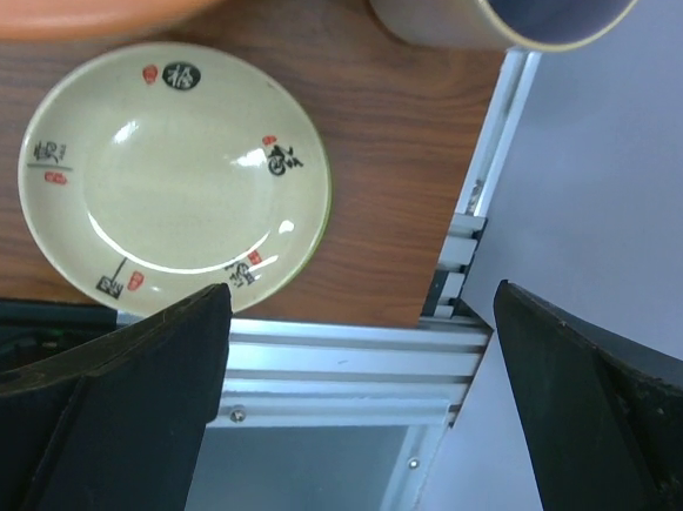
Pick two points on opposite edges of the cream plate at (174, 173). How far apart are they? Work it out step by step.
Physical size: about 14.9 cm
Opposite edges: (19, 184), (328, 172)
Size in pixels = sqrt((328 - 19)^2 + (184 - 172)^2) = 309 px
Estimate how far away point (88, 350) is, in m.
0.09
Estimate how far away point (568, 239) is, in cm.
30.3
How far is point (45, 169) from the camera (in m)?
0.22
